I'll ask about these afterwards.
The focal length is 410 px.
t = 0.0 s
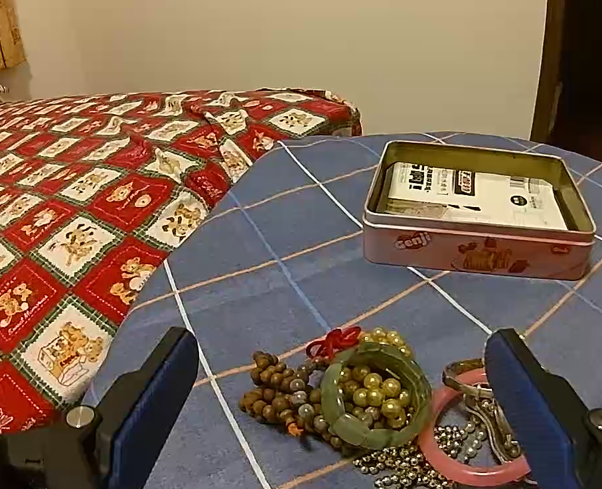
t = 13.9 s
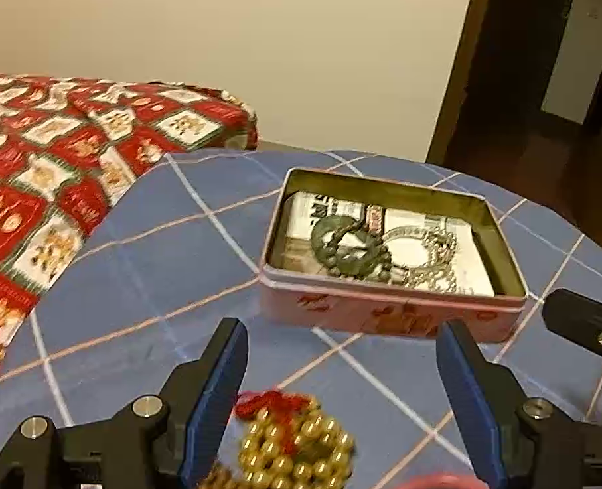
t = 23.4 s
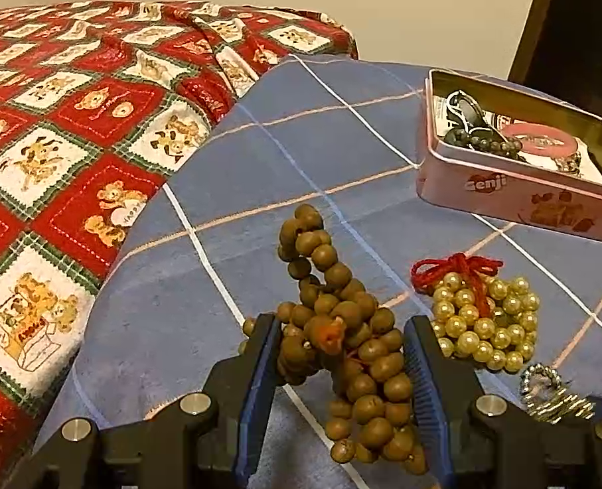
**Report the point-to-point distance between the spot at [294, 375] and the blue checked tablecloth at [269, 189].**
160 millimetres.

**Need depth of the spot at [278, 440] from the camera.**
152 millimetres.

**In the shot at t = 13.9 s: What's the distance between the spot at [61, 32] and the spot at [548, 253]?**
1967 millimetres.

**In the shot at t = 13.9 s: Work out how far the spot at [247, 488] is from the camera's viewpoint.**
180 millimetres.

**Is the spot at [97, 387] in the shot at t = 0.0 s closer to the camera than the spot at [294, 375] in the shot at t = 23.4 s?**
No.

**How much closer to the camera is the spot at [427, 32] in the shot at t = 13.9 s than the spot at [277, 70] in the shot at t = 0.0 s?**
386 millimetres.

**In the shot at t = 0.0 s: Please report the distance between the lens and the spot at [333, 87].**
1569 millimetres.

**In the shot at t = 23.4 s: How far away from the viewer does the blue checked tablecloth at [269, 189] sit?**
262 millimetres.

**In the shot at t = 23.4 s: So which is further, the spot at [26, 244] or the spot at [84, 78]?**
The spot at [84, 78].

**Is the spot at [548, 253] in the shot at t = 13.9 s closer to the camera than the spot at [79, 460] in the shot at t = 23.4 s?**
No.

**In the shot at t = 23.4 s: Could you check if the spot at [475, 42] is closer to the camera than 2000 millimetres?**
Yes.

